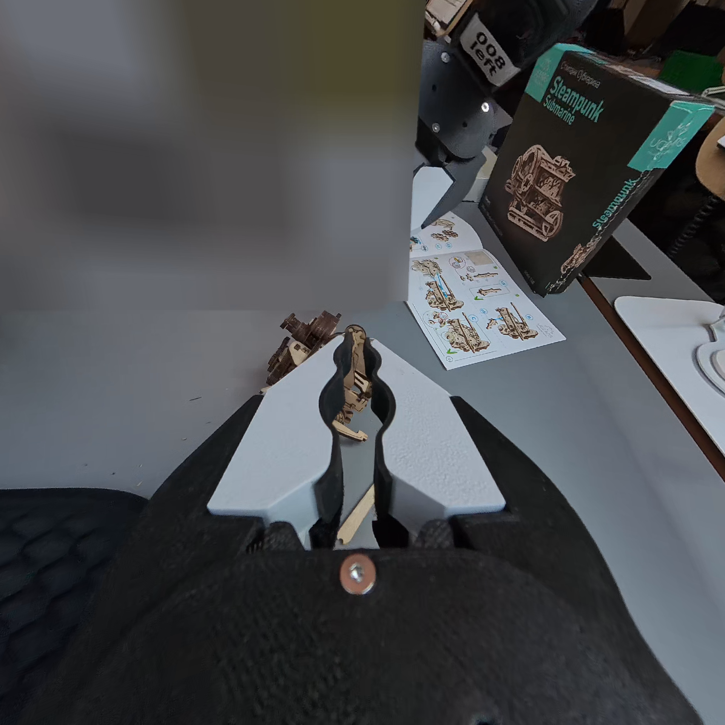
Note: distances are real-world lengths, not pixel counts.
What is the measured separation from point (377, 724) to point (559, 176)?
0.397m

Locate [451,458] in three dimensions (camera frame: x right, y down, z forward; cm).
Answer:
(2.2, 2.4, 7.5)

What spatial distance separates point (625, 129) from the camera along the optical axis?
23.7 centimetres

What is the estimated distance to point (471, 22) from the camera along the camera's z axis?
17.5cm

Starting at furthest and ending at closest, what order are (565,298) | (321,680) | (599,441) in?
(565,298) → (599,441) → (321,680)

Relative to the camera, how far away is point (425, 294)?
31.7 cm

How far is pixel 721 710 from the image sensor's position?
157 mm

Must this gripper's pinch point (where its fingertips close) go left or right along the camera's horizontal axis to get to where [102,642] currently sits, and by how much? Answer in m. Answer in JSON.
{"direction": "left", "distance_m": 0.038}

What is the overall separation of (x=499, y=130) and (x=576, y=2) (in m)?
0.576

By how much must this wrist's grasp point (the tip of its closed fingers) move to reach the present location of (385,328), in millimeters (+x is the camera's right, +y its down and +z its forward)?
(23, -19, 133)

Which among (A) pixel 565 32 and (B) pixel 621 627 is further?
(A) pixel 565 32

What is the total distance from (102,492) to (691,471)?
15.98 inches

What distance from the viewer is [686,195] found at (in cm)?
142.6

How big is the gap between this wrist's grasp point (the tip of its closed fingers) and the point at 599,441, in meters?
0.223

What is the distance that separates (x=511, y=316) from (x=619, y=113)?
0.572ft

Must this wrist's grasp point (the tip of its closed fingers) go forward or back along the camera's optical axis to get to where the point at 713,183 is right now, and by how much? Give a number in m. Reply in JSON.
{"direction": "forward", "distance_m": 0.104}

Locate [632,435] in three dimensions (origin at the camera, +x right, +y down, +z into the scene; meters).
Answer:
(0.221, 0.060, 0.249)

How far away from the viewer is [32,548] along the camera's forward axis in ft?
0.482

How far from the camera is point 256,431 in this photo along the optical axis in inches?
3.26

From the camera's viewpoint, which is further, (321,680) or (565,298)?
(565,298)

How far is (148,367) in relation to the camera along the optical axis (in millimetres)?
232

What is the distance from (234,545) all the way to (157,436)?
0.184 m

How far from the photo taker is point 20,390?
8.22 inches

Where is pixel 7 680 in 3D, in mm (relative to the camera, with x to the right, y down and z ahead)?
(-143, 128, 122)

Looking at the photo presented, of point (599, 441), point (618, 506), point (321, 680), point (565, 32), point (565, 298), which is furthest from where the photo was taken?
point (565, 298)

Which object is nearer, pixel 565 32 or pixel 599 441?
pixel 565 32

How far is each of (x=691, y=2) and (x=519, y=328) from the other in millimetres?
3717
